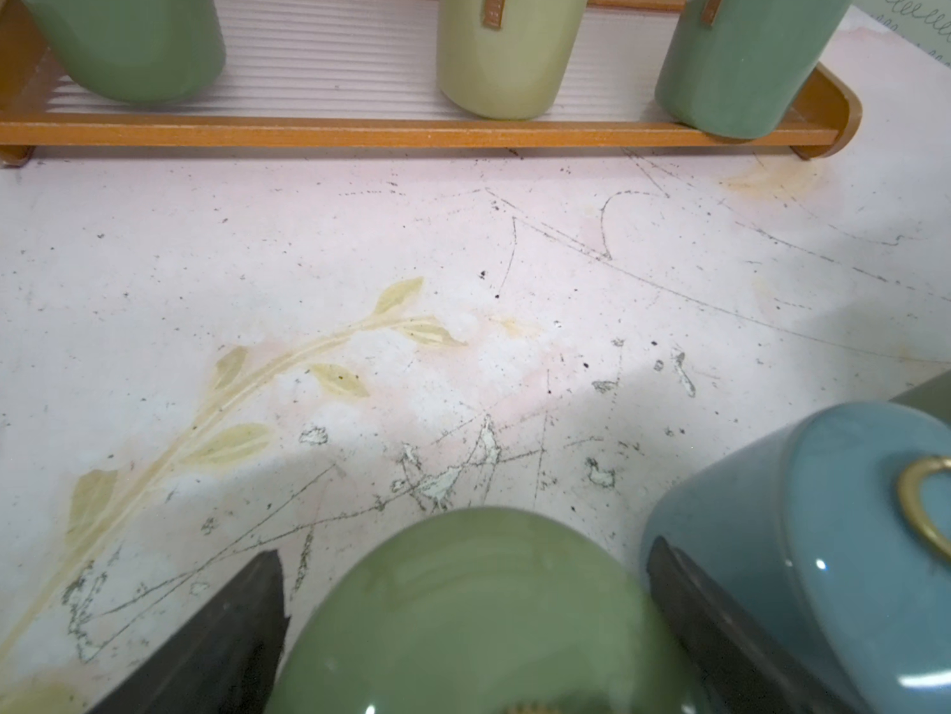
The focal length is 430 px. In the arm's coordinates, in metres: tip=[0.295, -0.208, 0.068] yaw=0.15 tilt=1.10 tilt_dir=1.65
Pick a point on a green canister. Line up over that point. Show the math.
Green canister: pixel (763, 11)
Where the gripper would land: (445, 603)
Offset right in the image ≈ 0.144 m
Offset up in the image ≈ 0.231 m
Image right, in the arm's axes = (cos(yaw), sin(yaw)) = (cos(0.15), sin(0.15)) = (0.989, 0.149)
Image up, in the arm's axes = (-sin(yaw), cos(yaw)) = (-0.149, 0.989)
Move = offset right · image right + offset up · image up = 0.144 · (0.989, 0.149) + 0.231 · (-0.149, 0.989) = (0.108, 0.250) m
New position = tip + move = (0.295, -0.208) + (0.108, 0.250) = (0.403, 0.042) m
Length of the move = √(0.108² + 0.250²) = 0.272 m
Lined up before the move (within 0.02 m)? 0.272 ≥ 0.02, so no
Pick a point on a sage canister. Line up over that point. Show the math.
Sage canister: pixel (512, 6)
Where the gripper would land: (445, 603)
Offset right in the image ≈ 0.018 m
Offset up in the image ≈ 0.222 m
Image right, in the arm's axes = (cos(yaw), sin(yaw)) = (cos(0.15), sin(0.15)) = (0.989, 0.149)
Image up, in the arm's axes = (-sin(yaw), cos(yaw)) = (-0.149, 0.989)
Move = offset right · image right + offset up · image up = 0.018 · (0.989, 0.149) + 0.222 · (-0.149, 0.989) = (-0.015, 0.222) m
New position = tip + move = (0.295, -0.208) + (-0.015, 0.222) = (0.280, 0.014) m
Length of the move = √((-0.015)² + 0.222²) = 0.223 m
Lined up before the move (within 0.02 m)? 0.223 ≥ 0.02, so no
